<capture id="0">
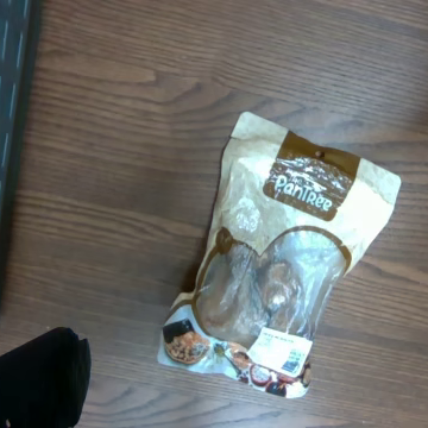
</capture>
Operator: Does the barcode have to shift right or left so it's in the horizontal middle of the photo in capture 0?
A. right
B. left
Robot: B
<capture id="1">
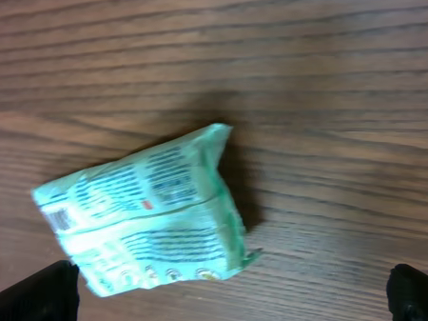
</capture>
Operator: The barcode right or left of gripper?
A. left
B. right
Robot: A
